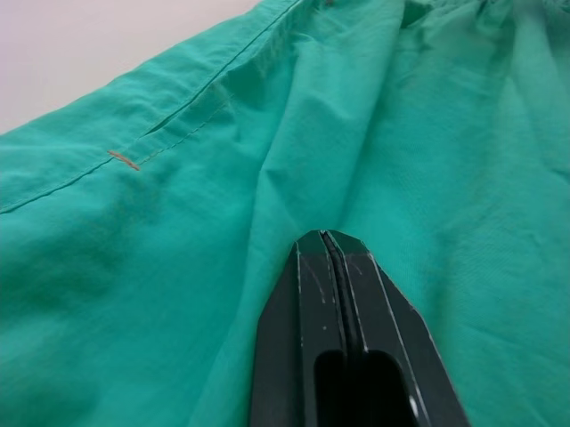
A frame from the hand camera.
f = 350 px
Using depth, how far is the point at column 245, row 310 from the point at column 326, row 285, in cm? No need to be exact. Best guess: 2 centimeters.
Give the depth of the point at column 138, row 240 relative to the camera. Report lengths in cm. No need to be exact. Depth: 8 centimeters.
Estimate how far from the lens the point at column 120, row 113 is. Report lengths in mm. Estimated at 100 millimeters.
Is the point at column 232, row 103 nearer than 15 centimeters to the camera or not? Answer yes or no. yes
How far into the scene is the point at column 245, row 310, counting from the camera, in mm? 76 millimeters, roughly.
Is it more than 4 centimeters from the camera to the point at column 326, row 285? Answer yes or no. yes
